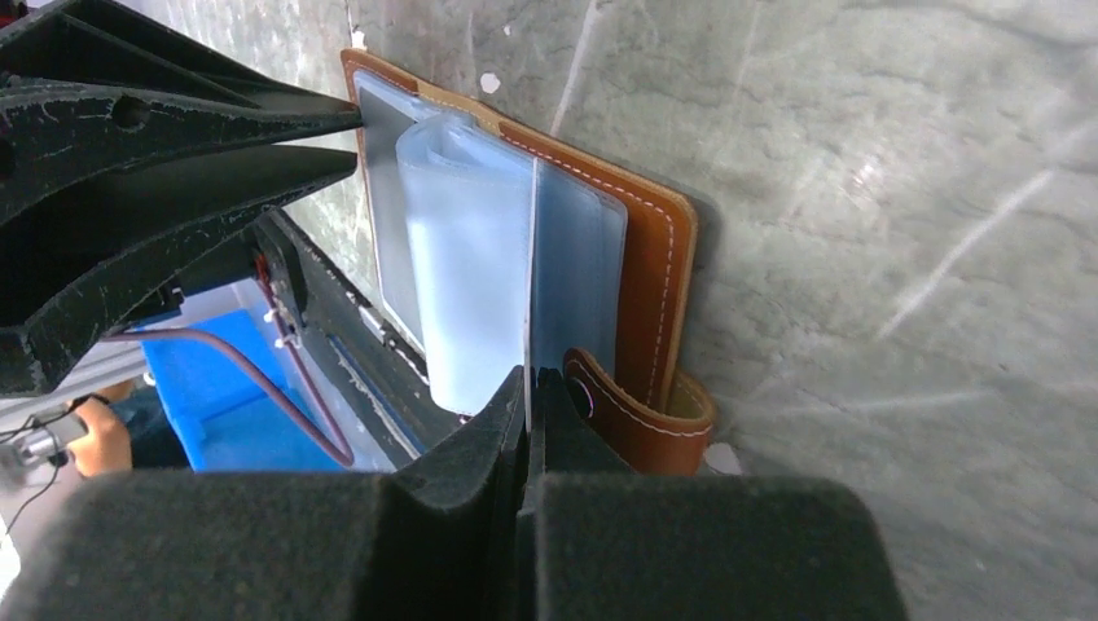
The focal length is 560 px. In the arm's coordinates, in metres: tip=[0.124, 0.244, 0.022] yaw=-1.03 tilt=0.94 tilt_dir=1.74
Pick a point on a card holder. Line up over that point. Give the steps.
Card holder: at (653, 413)
Going straight down, the gripper lands at: (573, 360)
Error right in the image ≈ 0.038 m
Error up in the image ≈ 0.012 m (measured parallel to the ground, though from here the point appears below the landing spot)
Image right, in the arm's axes = (cos(yaw), sin(yaw)) = (cos(-1.03), sin(-1.03)) = (0.515, -0.857)
Image up, in the arm's axes = (-sin(yaw), cos(yaw)) = (0.857, 0.515)
Move = error right · image right + error up · image up = 0.038 · (0.515, -0.857) + 0.012 · (0.857, 0.515) = (0.030, -0.026) m
Target = tip + move = (0.124, 0.244) + (0.030, -0.026) = (0.154, 0.218) m
Distance to move = √(0.030² + (-0.026)²) = 0.040 m
Lined up before moving (within 0.02 m)? 0.040 ≥ 0.02, so no
